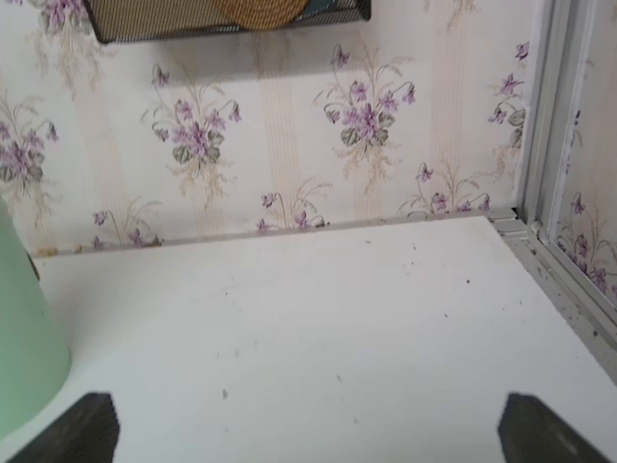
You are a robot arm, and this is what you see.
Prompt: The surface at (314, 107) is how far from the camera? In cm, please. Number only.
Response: 50.4

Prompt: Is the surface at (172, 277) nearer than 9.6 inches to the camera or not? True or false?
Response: False.

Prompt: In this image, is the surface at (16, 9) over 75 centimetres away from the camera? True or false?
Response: False.

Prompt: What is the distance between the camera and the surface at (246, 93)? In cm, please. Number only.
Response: 49.2

